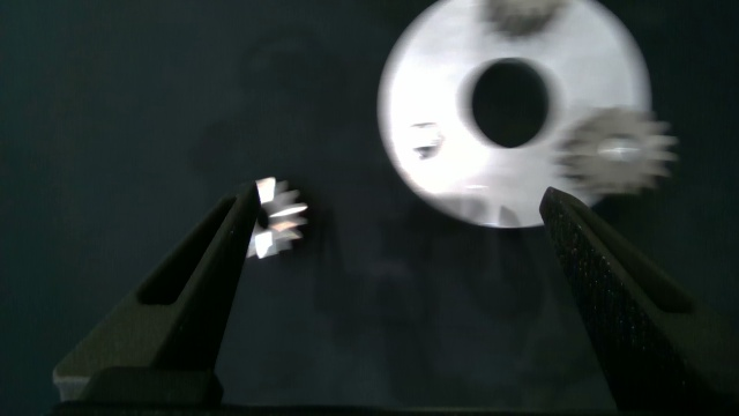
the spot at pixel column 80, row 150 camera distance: 24.1 cm
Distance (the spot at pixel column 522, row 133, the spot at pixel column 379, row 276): 11.7 cm
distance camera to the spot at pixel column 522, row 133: 21.3 cm
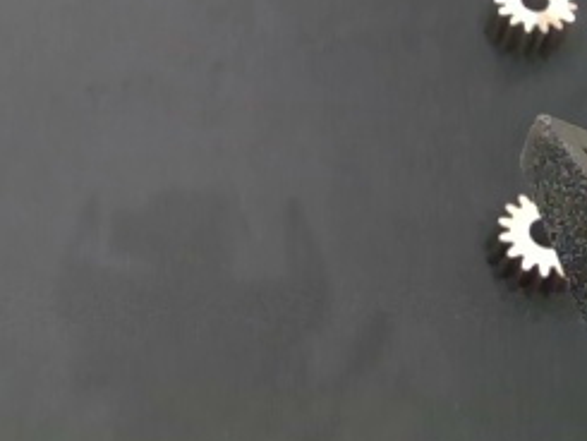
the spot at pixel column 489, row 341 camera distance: 38.5 cm
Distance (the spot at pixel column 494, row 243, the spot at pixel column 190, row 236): 14.6 cm
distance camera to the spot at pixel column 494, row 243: 38.7 cm
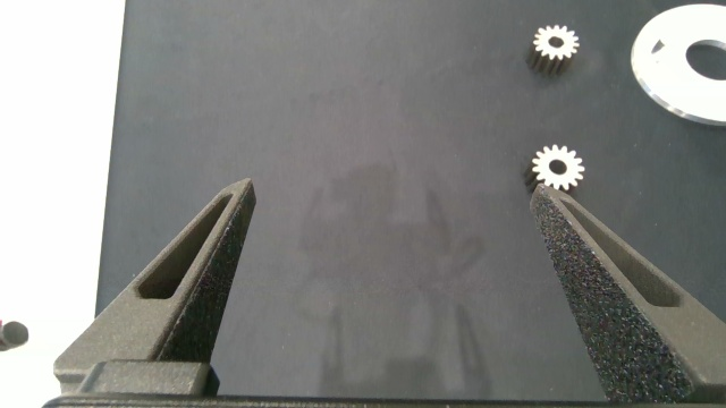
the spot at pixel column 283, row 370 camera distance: 29.9 cm
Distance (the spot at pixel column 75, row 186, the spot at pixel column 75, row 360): 39.9 cm
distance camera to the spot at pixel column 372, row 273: 32.0 cm
